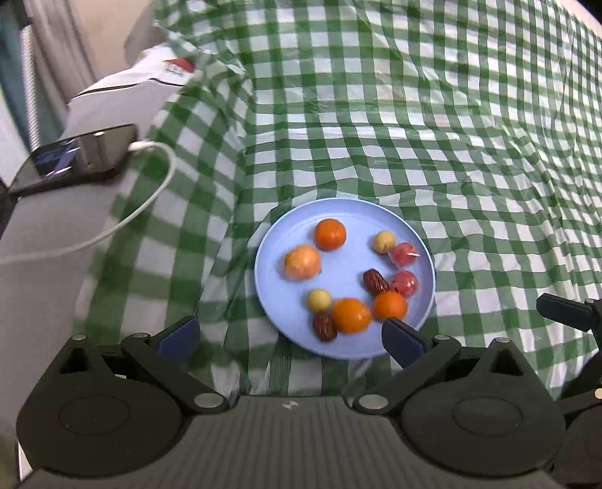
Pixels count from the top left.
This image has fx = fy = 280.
<question>What translation vector, in millimetres, points from the camera to the black phone? Axes: x right, y down, z forward.</question>
<answer>-191, -89, 203</answer>
